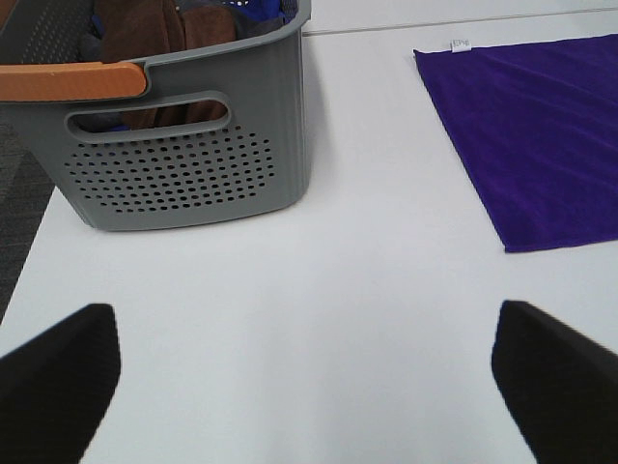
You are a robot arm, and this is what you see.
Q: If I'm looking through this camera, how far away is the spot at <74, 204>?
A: 441 mm.
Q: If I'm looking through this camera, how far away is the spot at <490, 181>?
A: 487 mm.
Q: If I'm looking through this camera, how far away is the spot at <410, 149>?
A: 528 mm.
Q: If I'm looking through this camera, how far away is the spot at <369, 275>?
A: 424 mm.
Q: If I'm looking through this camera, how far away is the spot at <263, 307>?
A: 409 mm.
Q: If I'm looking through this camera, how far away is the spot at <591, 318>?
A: 385 mm.
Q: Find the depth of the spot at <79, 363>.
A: 101 mm.
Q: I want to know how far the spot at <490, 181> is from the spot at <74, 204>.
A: 403 mm.
